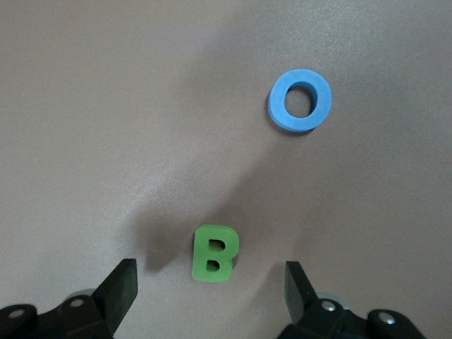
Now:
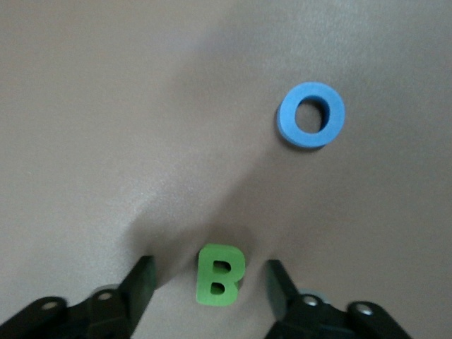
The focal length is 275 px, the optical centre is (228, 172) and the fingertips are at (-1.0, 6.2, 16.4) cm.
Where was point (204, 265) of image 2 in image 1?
[200, 243]
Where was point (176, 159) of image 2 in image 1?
[178, 151]
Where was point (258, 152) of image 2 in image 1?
[250, 137]
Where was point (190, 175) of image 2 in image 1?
[192, 165]
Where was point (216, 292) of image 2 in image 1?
[211, 269]
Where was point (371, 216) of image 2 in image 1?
[358, 197]
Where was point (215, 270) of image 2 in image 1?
[210, 248]
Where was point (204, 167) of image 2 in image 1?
[204, 156]
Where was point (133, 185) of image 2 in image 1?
[138, 178]
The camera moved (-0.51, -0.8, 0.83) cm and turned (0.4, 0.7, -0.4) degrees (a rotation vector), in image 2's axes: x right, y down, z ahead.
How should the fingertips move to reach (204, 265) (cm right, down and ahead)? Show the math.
Match in image 1: (200, 243)
Lens distortion: small
With the camera's turn undone = (200, 243) rotated by (-0.4, -0.7, 0.4) degrees = (196, 245)
Disparity in y = 245 - 265 = -20 px
Pixels from centre = 245 - 172 = 73 px
Depth = (focal length × move down - pixels from centre × move ahead) / disparity = (275 × (-0.8) - 73 × 0.83) / (-20) = (-220 - 60.59) / (-20) = -280.59 / (-20) = 14.0 cm
Right of the camera = (x - centre x) × depth / focal length = (204 - 228) × 14.0 / 275 = -1.2 cm
Down from the camera = (y - centre y) × depth / focal length = (265 - 172) × 14.0 / 275 = 4.7 cm
From the fingertips = (right, down, depth) - fingertips = (-1.2, 4.7, 14.0) - (-1.0, 6.2, 16.4) = (-0.2, -1.5, -2.4) cm
If I closed now, would that point be between the fingertips? maybe
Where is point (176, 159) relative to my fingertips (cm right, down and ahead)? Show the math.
Match in image 1: (178, 151)
Lens distortion: small
With the camera's turn undone = (178, 151) rotated by (-0.4, -0.7, 0.4) degrees = (175, 153)
Disparity in y = 153 - 159 = -6 px, too small to triangulate
Depth ≈ 14.8 cm
Right of the camera = (x - centre x) × depth / focal length = (176 - 228) × 14.8 / 275 = -2.8 cm
Down from the camera = (y - centre y) × depth / focal length = (159 - 172) × 14.8 / 275 = -0.7 cm
From the fingertips = (right, down, depth) - fingertips = (-2.8, -0.7, 14.8) - (-1.0, 6.2, 16.4) = (-1.8, -6.9, -1.6) cm
If I closed now, would that point be between the fingertips? no
